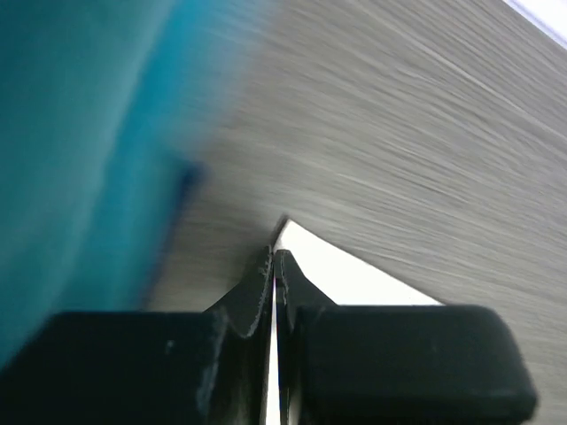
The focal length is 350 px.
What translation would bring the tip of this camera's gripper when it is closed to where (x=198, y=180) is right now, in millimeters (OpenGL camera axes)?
(-31, 32, 10)

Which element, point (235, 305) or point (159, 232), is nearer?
point (235, 305)

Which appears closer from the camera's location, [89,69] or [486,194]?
[89,69]

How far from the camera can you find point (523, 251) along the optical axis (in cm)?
20.6

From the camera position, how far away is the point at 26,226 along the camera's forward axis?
0.122 m

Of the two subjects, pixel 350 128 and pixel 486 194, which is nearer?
pixel 350 128

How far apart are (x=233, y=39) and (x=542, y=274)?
224 millimetres

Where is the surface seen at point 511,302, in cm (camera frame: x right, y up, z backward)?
(13.8, -5.3, -20.8)

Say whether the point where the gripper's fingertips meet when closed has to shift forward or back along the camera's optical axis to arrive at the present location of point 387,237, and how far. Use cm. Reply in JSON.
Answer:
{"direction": "forward", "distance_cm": 2.3}

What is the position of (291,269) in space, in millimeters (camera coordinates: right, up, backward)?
(2, -19, -119)

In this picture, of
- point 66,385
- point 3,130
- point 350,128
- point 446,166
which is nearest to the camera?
point 66,385

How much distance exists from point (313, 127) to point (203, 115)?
0.047 m

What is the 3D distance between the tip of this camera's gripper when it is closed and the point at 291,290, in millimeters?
52

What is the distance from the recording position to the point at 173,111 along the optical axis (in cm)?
13.2

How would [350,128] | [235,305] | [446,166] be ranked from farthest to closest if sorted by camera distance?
1. [446,166]
2. [350,128]
3. [235,305]

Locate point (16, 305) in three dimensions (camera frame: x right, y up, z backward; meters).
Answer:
(-0.097, -0.033, -0.124)

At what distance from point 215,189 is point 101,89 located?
0.178 feet

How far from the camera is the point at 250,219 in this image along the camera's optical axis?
0.148m

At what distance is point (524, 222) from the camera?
20.3 cm

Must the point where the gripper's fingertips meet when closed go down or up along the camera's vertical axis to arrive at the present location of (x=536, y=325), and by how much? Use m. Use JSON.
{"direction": "down", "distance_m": 0.052}

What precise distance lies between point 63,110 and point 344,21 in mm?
117

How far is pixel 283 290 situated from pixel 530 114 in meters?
0.183

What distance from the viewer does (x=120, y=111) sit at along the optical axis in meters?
0.126

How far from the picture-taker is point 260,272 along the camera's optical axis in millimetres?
115

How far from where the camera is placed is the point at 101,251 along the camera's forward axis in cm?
13.1

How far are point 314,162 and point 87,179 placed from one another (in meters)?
0.091

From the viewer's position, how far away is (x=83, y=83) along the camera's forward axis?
0.399 ft
